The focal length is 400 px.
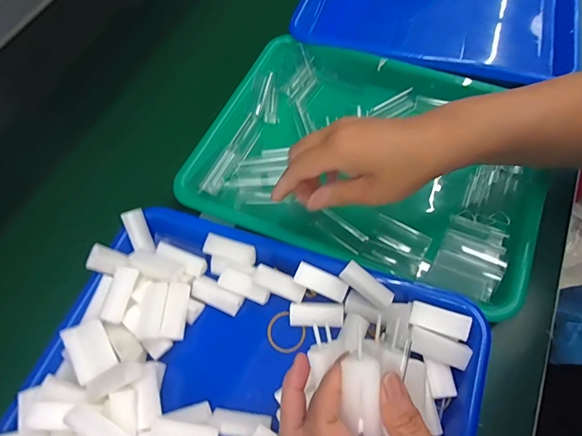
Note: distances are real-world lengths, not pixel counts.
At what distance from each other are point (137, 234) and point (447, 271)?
0.277m

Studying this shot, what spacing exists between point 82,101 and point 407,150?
957mm

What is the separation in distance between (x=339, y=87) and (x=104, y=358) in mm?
366

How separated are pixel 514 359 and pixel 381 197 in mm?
195

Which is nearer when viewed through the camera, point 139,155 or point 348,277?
point 348,277

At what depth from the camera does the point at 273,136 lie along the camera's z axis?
43.9cm

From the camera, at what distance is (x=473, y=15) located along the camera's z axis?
0.583 metres

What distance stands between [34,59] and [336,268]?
0.922m

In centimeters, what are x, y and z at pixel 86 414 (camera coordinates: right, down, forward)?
(-13.9, 13.5, 28.4)

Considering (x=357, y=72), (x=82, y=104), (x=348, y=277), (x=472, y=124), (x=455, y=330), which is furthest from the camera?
(x=82, y=104)

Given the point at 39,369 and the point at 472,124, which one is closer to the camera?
the point at 472,124

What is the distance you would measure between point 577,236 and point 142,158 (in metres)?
1.011

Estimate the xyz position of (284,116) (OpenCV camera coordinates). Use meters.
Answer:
(-0.006, -0.115, 0.451)

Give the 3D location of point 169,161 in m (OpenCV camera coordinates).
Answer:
(-0.334, -0.157, 1.131)

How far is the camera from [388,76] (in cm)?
44.7

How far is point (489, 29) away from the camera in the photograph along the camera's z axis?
1.914 ft

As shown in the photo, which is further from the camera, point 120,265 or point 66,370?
point 120,265

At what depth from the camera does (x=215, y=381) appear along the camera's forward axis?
33.3 cm

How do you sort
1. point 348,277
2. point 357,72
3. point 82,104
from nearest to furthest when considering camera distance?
point 348,277
point 357,72
point 82,104

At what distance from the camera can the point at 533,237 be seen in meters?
0.337

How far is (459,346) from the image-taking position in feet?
0.964

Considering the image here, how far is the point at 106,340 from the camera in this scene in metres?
0.324

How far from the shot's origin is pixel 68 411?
280 millimetres
